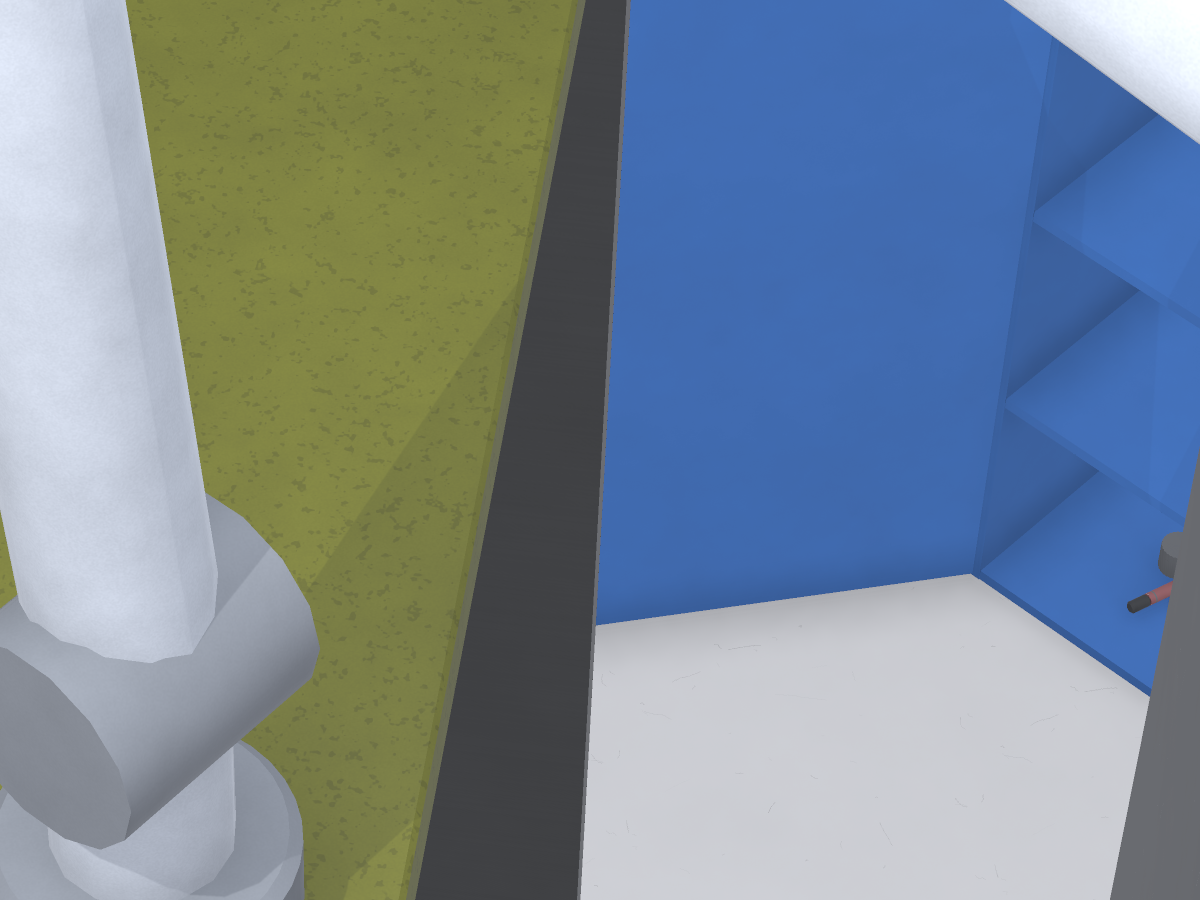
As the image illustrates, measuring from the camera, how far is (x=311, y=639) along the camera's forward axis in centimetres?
127.7

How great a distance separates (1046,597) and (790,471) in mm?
188

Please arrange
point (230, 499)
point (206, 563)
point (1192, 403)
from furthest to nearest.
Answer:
point (1192, 403)
point (230, 499)
point (206, 563)

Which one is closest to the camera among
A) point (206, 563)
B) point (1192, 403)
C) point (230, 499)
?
point (206, 563)

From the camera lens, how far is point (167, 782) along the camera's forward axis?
1.25 m

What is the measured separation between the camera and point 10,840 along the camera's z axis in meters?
1.33

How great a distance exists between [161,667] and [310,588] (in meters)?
0.21

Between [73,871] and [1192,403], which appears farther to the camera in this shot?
[1192,403]

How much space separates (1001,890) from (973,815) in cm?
5.3

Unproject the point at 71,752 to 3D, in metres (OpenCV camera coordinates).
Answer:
(-0.145, 0.083, 1.243)

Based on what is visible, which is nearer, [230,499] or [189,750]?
[189,750]

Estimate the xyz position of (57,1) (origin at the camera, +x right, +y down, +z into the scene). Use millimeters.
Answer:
(-130, -108, 1089)

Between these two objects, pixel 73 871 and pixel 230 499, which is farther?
pixel 230 499

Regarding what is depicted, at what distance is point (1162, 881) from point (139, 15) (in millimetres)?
566

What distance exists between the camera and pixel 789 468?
8.304ft

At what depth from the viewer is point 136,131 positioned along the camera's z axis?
1136 mm

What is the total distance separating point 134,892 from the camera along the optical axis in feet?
4.29

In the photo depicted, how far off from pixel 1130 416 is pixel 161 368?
54.94 inches

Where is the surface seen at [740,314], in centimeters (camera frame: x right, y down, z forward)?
(7.5, -7.3, 243.0)

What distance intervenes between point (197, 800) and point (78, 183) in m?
0.23

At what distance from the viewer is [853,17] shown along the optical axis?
89.98 inches

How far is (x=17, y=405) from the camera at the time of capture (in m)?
1.18

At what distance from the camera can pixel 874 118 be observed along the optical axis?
2.34 meters
